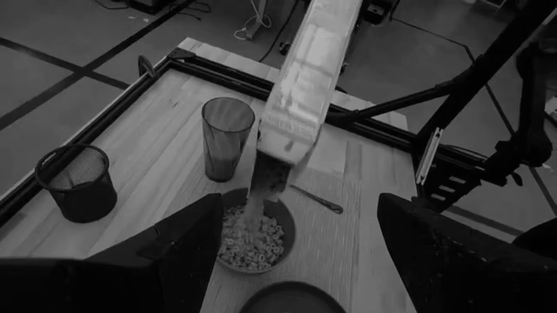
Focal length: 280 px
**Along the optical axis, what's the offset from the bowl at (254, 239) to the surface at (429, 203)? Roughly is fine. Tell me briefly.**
The surface at (429, 203) sits 0.2 m further back.

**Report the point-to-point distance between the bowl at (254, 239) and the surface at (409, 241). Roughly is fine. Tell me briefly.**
Just about 0.4 m.

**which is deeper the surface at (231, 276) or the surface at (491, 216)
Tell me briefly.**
The surface at (491, 216), I'd say.

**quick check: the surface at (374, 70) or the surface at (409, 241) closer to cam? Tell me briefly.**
The surface at (409, 241) is the nearer one.

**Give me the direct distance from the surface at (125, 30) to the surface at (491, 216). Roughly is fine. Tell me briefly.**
Straight line: 3.2 m.

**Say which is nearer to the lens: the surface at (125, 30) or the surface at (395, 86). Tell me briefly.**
I'd say the surface at (125, 30).

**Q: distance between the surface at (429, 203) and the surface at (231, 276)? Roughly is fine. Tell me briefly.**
I'd say 0.5 m.

